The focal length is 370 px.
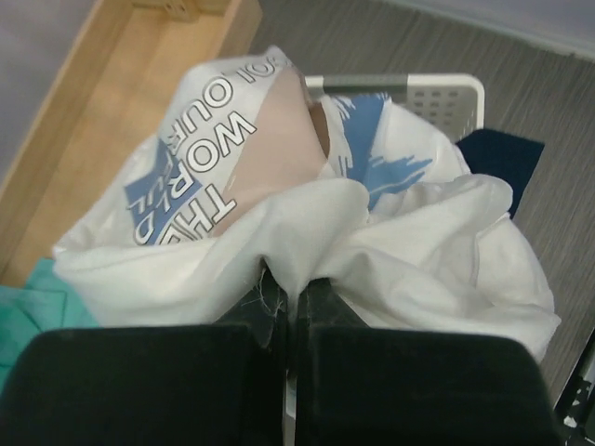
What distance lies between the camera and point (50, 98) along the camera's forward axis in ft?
1.612

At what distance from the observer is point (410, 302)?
0.127 meters

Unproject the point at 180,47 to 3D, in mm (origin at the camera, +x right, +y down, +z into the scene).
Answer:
(-167, -252, 515)

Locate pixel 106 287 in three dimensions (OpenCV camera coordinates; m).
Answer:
(-0.071, 0.023, 0.135)

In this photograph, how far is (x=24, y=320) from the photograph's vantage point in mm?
418

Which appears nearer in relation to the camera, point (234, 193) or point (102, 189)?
point (234, 193)

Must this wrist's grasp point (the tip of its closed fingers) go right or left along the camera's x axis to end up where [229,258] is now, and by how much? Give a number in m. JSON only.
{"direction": "left", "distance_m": 0.020}

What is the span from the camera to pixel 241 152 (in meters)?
0.142

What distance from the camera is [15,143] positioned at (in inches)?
21.14

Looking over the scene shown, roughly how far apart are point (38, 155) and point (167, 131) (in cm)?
45.3

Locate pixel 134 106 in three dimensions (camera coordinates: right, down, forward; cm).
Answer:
(-22.9, -16.6, 50.7)

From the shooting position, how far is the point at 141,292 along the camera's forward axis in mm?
130

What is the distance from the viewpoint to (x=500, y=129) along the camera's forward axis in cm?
38.1

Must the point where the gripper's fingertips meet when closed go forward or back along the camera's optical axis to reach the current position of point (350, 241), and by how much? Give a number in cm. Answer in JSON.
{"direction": "back", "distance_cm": 2.6}

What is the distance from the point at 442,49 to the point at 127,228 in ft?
1.364

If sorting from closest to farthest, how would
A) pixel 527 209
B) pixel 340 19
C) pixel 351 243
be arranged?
pixel 351 243
pixel 527 209
pixel 340 19

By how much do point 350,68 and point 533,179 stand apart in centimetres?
24.0

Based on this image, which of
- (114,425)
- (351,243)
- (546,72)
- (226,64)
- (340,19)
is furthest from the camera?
(340,19)

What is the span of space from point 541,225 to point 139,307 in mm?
365

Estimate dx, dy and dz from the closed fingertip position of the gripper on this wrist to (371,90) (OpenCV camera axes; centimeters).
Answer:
(7.2, -14.5, 19.7)

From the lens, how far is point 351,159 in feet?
0.562

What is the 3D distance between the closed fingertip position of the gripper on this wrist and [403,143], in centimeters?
8.4

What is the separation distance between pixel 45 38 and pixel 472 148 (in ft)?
1.895

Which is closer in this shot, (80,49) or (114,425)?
(114,425)

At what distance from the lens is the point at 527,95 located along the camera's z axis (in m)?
0.383

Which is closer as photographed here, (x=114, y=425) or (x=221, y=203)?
(x=114, y=425)

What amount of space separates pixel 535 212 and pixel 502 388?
1.271 ft
